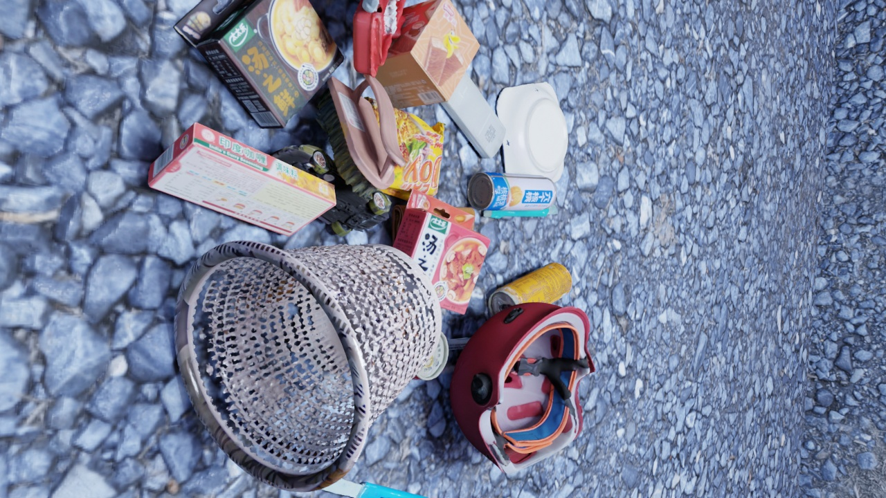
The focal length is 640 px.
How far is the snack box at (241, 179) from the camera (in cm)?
60.5
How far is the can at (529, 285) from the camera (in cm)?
96.6
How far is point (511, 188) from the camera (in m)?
0.887
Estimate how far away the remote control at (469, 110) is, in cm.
86.9
